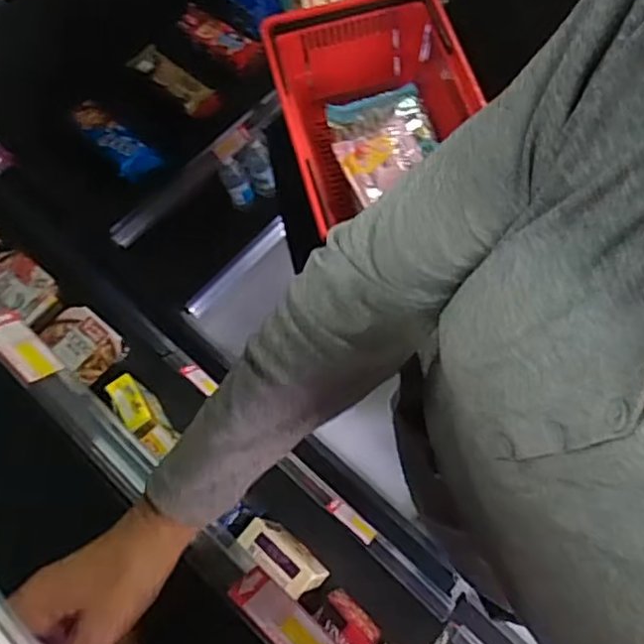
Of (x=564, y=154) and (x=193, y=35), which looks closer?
(x=564, y=154)

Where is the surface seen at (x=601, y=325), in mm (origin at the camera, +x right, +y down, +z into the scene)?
(115, 1, 254)

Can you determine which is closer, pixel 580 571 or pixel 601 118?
pixel 601 118

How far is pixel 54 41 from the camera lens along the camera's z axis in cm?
120.8

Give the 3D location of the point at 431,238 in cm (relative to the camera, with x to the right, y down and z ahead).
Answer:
(6.2, -4.8, 35.5)

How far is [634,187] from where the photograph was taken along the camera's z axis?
237 millimetres

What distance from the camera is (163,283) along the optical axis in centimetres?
165.7

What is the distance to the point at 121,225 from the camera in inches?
51.91

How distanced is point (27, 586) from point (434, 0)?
1060 millimetres

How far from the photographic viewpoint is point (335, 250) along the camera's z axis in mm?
427

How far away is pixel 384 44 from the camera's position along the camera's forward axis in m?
1.184

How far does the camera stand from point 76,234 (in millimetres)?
1575

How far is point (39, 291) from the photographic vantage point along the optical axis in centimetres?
118.9

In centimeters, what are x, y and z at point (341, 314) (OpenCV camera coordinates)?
(1.4, -0.6, 42.7)

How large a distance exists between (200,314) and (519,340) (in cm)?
137.9

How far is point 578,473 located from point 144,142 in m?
1.202

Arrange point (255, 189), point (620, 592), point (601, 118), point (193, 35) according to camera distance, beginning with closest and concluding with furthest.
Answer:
1. point (601, 118)
2. point (620, 592)
3. point (193, 35)
4. point (255, 189)

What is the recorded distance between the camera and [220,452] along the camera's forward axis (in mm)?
423

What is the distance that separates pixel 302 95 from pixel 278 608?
0.979 meters

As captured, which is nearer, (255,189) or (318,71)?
(318,71)

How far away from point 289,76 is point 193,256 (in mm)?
617

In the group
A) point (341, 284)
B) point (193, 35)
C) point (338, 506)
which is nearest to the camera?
point (341, 284)

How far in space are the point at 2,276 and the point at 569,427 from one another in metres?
1.162
